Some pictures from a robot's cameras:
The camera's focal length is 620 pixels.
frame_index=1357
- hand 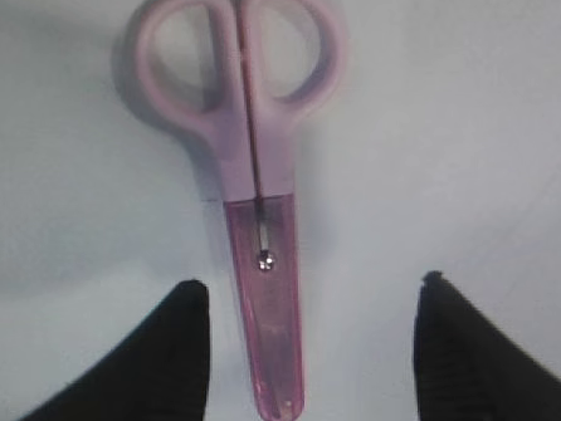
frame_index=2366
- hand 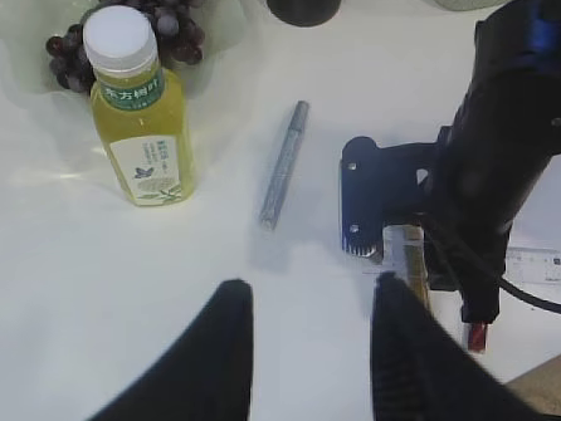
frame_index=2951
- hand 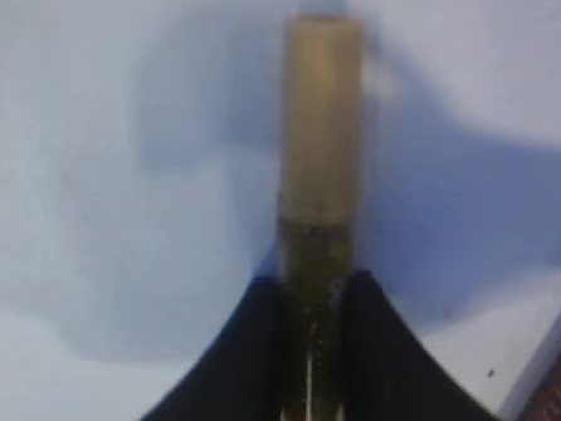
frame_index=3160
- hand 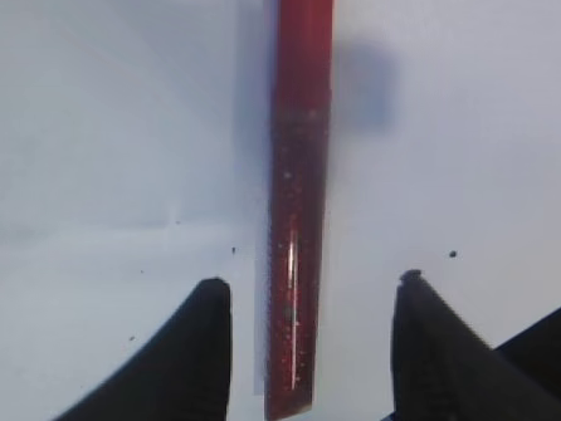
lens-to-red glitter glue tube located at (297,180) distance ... 5.6 inches
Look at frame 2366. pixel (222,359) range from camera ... 3.5 inches
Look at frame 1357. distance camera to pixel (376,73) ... 6.4 inches
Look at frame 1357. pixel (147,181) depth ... 6.4 inches
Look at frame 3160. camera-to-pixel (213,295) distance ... 4.4 inches
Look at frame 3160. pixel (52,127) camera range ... 5.6 inches
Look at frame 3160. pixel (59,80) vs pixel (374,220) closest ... pixel (59,80)
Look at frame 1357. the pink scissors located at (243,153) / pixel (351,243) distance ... 1.6 inches
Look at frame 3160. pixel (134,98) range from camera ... 5.5 inches
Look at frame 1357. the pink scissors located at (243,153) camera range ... 6.4 inches
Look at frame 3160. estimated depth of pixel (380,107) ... 5.8 inches
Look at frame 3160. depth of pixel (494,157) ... 6.2 inches
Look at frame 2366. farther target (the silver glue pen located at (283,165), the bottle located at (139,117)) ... the silver glue pen
